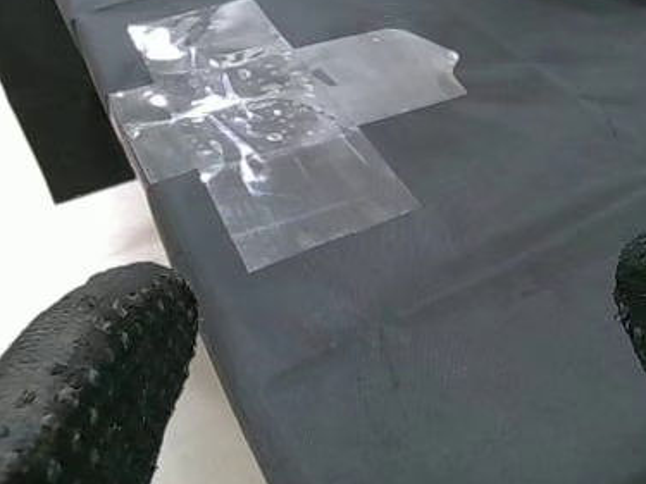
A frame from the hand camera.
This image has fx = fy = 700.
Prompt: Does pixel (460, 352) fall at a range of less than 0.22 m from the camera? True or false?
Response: true

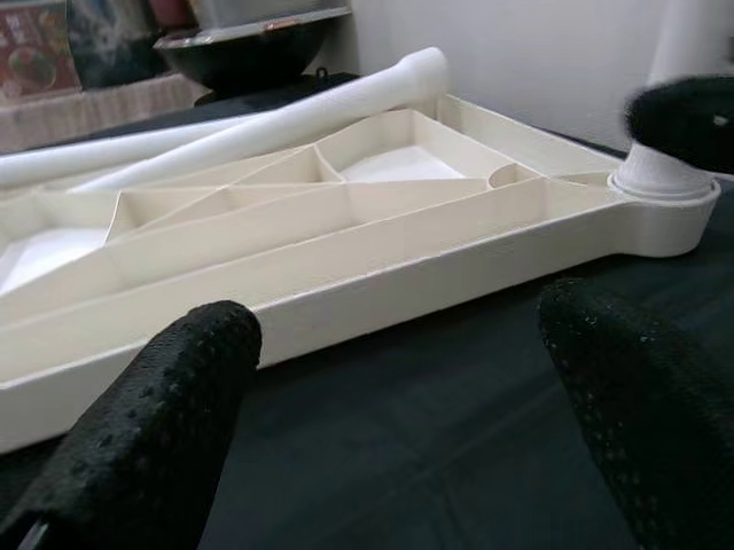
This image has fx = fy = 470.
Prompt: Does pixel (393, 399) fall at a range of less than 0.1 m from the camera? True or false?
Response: false

